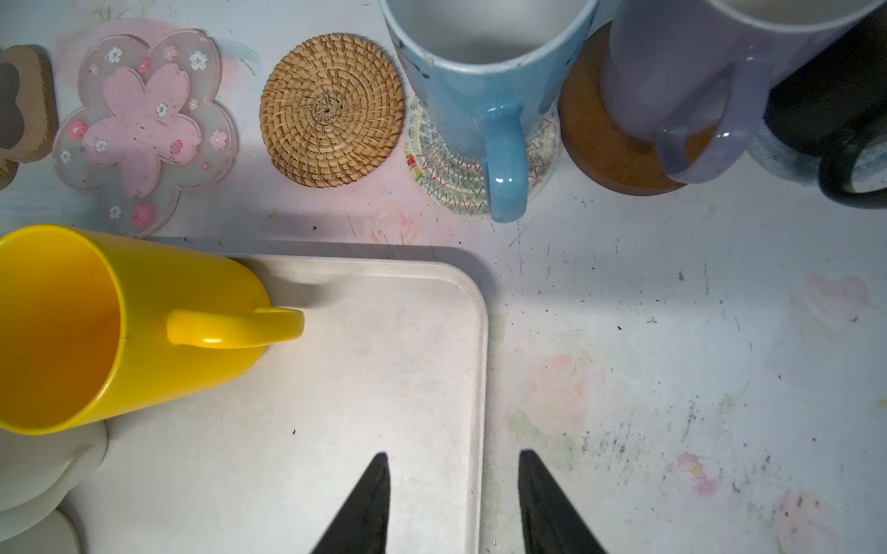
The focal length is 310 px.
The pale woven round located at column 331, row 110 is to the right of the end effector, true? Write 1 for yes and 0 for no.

0

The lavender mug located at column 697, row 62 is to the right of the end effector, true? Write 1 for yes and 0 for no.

1

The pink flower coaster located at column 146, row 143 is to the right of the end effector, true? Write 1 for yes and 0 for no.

0

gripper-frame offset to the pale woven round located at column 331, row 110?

88 mm left / 94 mm up / 194 mm forward

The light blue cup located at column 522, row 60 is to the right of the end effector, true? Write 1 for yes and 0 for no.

1

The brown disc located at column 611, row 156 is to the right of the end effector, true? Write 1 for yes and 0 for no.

1

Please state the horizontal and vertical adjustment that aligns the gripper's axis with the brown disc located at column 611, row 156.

103 mm right / 69 mm up

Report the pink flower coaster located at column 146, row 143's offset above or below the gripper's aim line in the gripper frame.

73 mm up

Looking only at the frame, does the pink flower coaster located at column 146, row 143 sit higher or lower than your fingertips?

higher

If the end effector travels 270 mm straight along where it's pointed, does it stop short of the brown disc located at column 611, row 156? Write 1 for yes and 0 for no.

0

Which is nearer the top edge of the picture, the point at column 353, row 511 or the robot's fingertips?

the robot's fingertips

